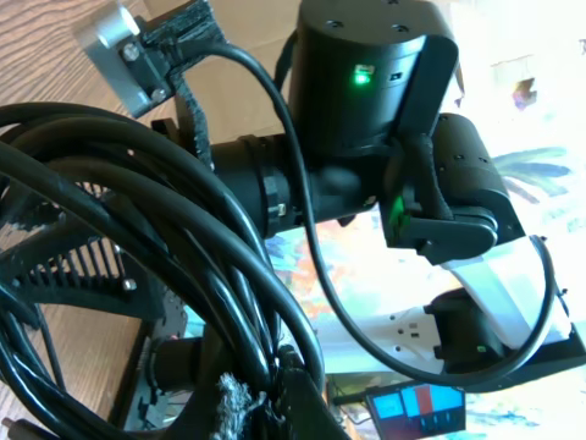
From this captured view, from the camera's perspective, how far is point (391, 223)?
0.229m

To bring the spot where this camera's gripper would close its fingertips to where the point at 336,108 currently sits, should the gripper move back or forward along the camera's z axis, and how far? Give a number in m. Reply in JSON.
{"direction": "forward", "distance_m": 0.091}

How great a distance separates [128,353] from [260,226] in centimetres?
36.8

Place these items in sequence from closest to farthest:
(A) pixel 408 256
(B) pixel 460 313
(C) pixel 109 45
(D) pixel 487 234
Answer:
1. (C) pixel 109 45
2. (D) pixel 487 234
3. (B) pixel 460 313
4. (A) pixel 408 256

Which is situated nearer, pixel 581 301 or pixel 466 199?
pixel 466 199

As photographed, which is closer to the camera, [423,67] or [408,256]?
[423,67]

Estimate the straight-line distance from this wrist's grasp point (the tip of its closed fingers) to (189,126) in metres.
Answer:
0.115

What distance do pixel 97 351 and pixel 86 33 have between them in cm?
38.6

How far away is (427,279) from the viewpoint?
1.209 meters

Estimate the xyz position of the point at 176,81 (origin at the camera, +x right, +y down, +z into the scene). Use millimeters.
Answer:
(-48, -57, 160)

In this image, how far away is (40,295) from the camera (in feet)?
0.553

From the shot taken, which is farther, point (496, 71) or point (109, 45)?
point (496, 71)

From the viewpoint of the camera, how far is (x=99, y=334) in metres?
0.438

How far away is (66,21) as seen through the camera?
1.589 ft

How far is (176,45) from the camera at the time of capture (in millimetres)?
153

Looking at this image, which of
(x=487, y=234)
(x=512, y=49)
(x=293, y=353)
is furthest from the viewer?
(x=512, y=49)

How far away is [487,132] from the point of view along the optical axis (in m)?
0.863

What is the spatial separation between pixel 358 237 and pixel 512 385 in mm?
754

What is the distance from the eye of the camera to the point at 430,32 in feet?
0.577

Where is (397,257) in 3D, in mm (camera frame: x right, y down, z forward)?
(296, 107, 1159)

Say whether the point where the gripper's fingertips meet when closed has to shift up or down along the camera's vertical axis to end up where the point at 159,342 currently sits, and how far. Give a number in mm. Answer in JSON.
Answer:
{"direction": "down", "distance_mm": 124}

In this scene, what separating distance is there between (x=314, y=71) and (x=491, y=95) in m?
0.759

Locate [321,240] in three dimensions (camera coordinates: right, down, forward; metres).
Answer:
(0.078, 0.057, 1.132)

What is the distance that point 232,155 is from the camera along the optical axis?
0.210m

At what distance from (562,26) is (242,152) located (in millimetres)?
777

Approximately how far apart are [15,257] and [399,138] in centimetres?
18.8

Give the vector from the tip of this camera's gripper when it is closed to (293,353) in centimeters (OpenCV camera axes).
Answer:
(0.8, -0.5, -1.0)
